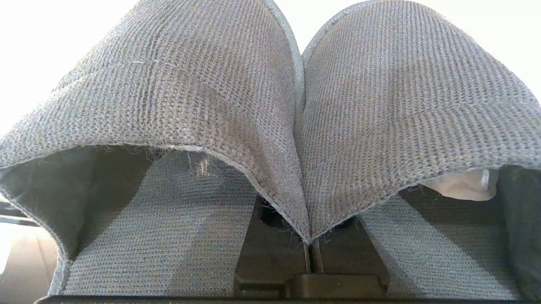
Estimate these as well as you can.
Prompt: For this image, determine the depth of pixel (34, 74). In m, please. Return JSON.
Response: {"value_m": 0.485}

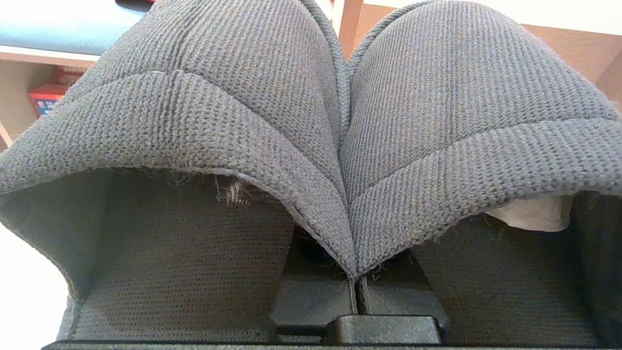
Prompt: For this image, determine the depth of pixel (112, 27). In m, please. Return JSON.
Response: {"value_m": 0.653}

